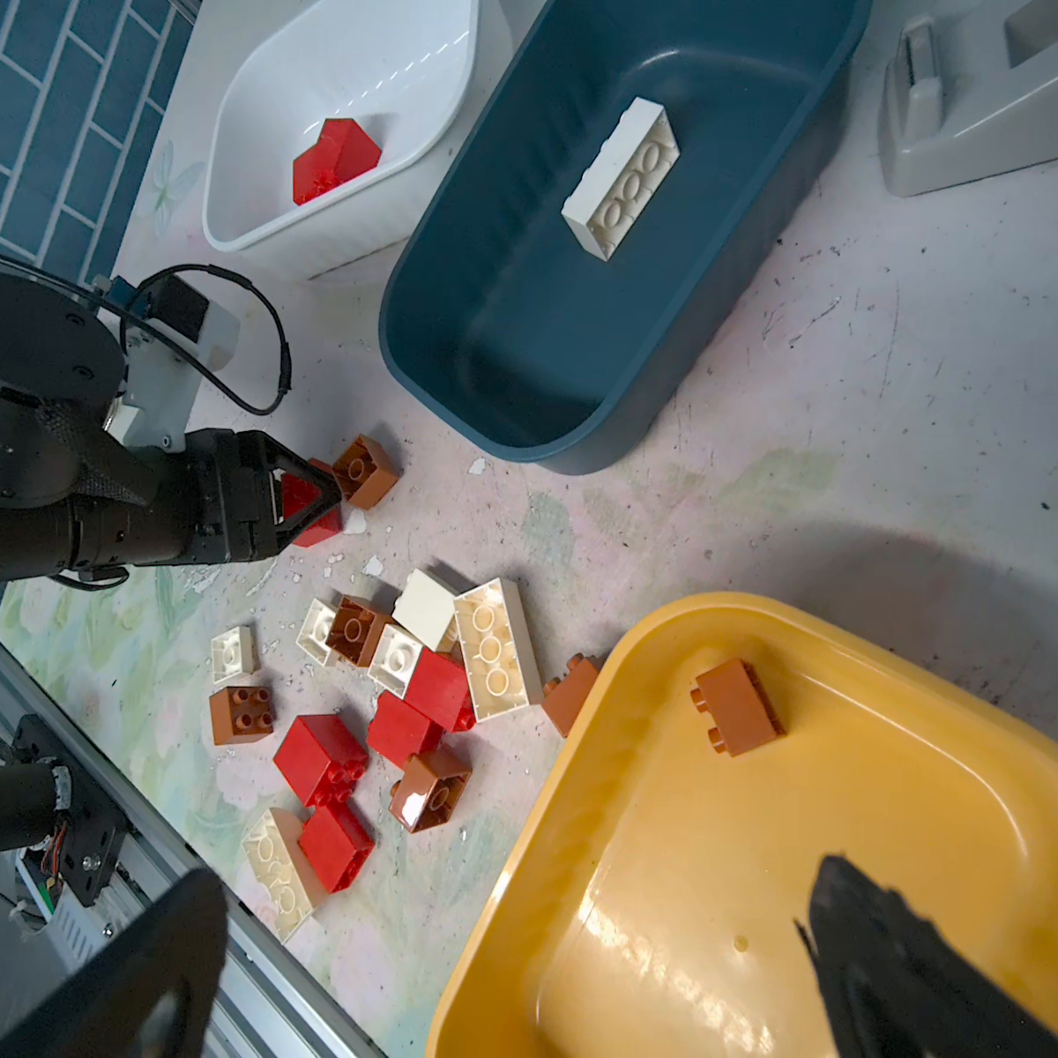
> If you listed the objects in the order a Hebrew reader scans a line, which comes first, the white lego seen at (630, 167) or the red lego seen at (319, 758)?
the white lego
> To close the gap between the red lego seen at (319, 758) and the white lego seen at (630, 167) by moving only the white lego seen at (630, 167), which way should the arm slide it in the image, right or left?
left
